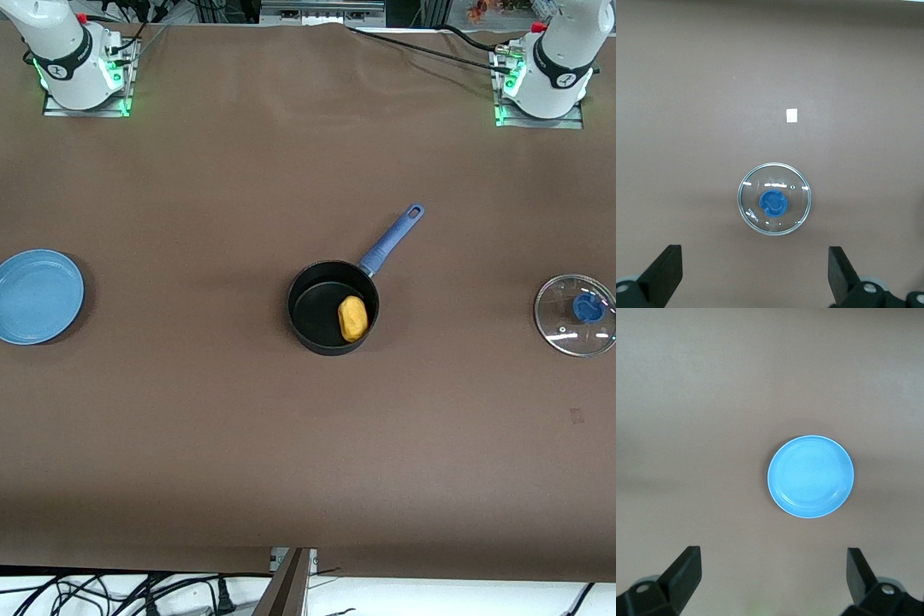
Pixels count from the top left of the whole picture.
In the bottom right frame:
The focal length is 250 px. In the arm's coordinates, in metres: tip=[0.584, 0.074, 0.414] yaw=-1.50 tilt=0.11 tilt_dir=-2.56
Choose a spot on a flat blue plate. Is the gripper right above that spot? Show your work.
Flat blue plate: pixel (811, 476)
Spot straight below the gripper: (775, 450)
Offset right in the image ≈ 0.081 m
Offset up in the image ≈ -0.063 m
Image right, in the arm's axes = (cos(yaw), sin(yaw)) = (cos(-1.50), sin(-1.50)) = (0.071, -0.997)
Image up, in the arm's axes = (-sin(yaw), cos(yaw)) = (0.997, 0.071)
Move = offset right × image right + offset up × image up = 0.081 × (0.071, -0.997) + (-0.063) × (0.997, 0.071) = (-0.057, -0.085) m
Target = tip + move = (0.584, 0.074) + (-0.057, -0.085) = (0.527, -0.011) m
Length of the move = √((-0.057)² + (-0.085)²) = 0.102 m
Lined up (within 0.02 m)? 0.102 ≥ 0.02, so no
